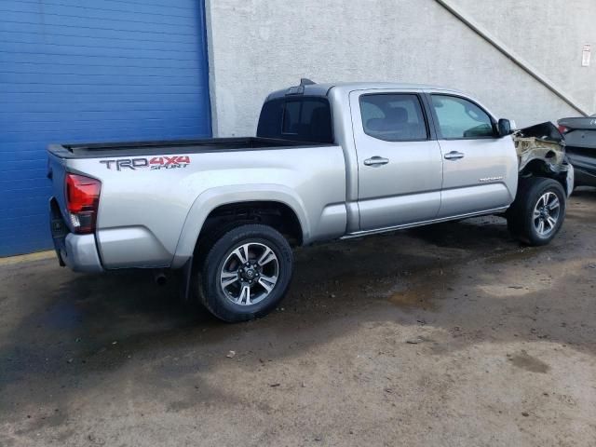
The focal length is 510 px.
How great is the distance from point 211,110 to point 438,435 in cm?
566

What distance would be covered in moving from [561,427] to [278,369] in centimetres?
170

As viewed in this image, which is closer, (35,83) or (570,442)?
(570,442)

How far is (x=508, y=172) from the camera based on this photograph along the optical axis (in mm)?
5605

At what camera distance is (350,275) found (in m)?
5.27

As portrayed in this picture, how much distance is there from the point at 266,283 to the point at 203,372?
1.00 metres

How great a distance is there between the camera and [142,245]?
3.56 meters

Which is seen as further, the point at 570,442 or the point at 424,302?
the point at 424,302

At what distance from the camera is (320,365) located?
3.48m

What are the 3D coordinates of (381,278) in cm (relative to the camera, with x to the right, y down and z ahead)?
(83, 55, 514)

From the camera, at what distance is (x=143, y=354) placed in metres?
3.71

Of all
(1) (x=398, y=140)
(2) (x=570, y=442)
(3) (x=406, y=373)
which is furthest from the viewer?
(1) (x=398, y=140)

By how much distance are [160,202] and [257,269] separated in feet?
3.26

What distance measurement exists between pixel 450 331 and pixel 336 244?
2561mm

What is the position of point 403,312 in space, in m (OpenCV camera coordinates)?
(0.89, 0.75, 4.32)

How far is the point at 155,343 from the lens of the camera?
3.88 meters

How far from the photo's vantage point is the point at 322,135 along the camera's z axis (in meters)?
4.63

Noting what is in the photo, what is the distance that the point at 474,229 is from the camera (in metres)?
7.03

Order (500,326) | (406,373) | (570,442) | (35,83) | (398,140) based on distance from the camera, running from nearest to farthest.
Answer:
(570,442) → (406,373) → (500,326) → (398,140) → (35,83)

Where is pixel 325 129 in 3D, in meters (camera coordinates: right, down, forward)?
(0.25, -0.84, 4.60)

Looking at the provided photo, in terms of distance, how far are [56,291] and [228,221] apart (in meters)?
2.15

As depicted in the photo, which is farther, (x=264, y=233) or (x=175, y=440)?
(x=264, y=233)

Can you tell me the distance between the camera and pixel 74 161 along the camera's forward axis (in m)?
3.36
